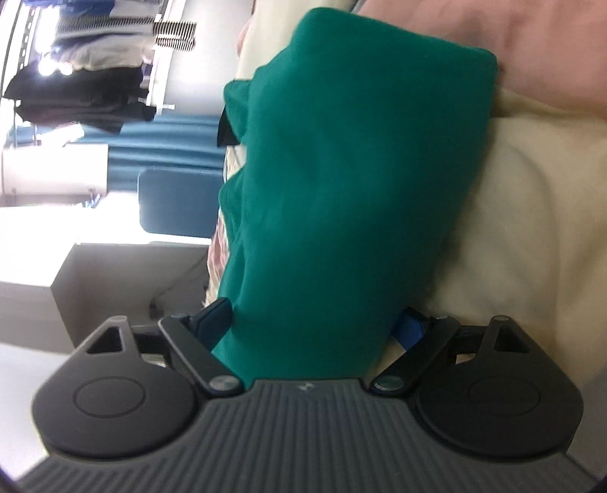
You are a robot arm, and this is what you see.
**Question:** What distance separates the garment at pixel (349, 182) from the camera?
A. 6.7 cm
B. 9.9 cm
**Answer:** B

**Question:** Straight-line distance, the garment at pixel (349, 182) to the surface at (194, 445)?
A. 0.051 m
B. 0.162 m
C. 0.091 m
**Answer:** C

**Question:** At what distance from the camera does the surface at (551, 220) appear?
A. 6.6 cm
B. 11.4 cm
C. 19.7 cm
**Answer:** A

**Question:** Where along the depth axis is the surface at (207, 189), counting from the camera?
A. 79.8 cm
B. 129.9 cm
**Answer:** B

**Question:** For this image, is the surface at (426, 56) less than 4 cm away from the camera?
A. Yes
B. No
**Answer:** B

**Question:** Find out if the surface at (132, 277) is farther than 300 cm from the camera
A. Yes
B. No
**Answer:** B

